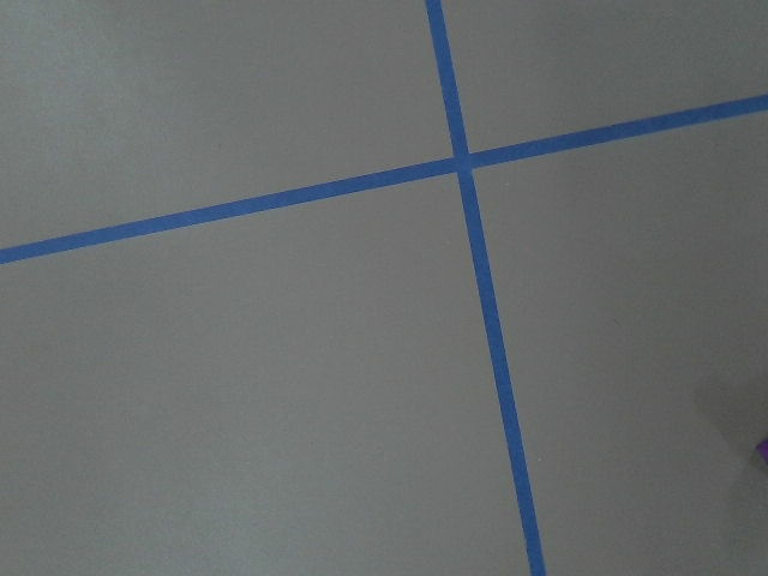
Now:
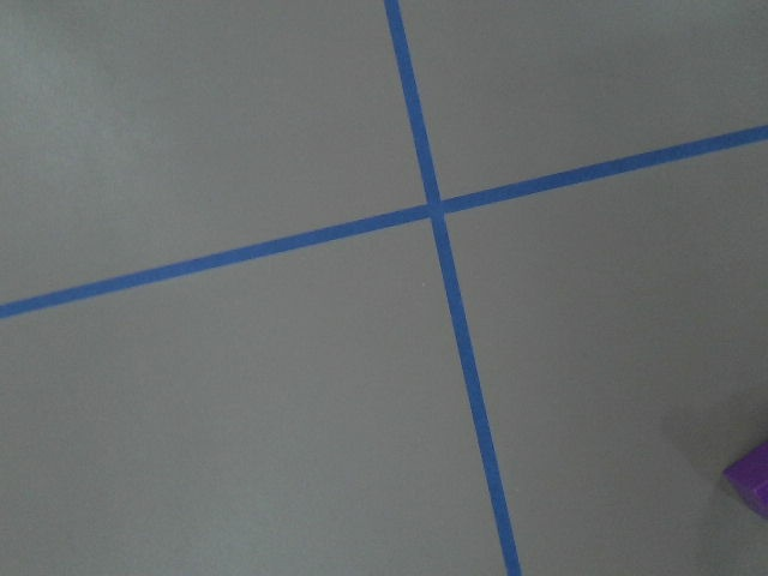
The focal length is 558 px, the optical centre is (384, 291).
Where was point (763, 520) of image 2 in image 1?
out of view
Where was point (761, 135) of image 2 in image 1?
out of view
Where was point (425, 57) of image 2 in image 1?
out of view
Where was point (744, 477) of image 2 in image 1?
out of view
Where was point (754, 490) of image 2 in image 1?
out of view
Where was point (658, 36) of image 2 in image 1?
out of view
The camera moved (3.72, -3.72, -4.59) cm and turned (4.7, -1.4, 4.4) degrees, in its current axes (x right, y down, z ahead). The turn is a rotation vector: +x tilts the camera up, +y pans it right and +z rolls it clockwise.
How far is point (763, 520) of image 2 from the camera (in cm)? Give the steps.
Match in image 1: out of view, so can't triangulate
Depth ≈ 38.3 cm
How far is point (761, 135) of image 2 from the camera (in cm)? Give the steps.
Match in image 1: out of view, so can't triangulate
Depth ≈ 39.2 cm
